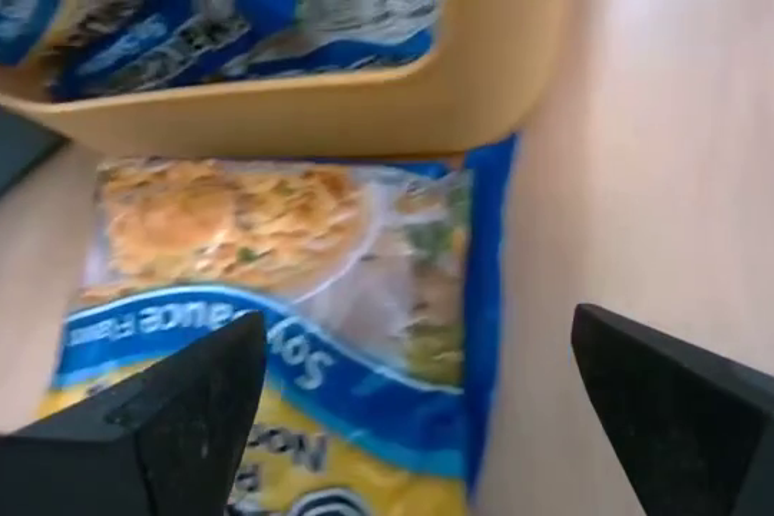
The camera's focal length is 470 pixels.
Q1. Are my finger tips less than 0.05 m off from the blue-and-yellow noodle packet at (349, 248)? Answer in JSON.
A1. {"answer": true}

